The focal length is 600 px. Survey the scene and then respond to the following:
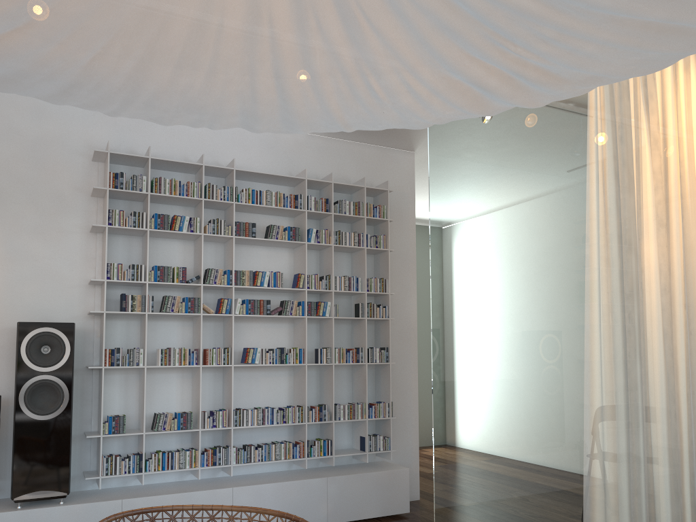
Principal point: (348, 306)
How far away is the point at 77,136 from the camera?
12.4ft

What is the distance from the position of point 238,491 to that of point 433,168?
95.8 inches

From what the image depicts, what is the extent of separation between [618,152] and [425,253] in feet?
20.1

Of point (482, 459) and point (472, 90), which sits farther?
point (482, 459)

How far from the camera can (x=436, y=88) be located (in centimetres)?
69

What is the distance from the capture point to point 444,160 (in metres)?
2.16

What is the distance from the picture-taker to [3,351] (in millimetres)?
3508

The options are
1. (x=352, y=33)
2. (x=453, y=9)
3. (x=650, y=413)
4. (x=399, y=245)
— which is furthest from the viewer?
(x=399, y=245)

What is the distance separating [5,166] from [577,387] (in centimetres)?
347

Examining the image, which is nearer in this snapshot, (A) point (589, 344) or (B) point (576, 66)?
(B) point (576, 66)

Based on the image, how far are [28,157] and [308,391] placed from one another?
92.8 inches

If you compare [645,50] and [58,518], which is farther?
[58,518]

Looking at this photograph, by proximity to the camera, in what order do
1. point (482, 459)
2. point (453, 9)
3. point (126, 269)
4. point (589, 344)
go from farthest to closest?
point (126, 269)
point (482, 459)
point (589, 344)
point (453, 9)

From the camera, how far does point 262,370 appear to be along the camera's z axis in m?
4.21

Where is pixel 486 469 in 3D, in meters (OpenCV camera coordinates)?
(0.44, 0.52, 1.91)

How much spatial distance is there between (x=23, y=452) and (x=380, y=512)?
7.42 feet

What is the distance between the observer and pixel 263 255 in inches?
168

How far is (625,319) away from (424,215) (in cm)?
582

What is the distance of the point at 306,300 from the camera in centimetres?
415

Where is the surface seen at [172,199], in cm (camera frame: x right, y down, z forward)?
(-113, -69, 386)

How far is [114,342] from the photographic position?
12.4 ft

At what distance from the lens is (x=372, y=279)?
442 cm

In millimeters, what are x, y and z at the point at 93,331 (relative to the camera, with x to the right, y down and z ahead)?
(-1580, 156, 3731)
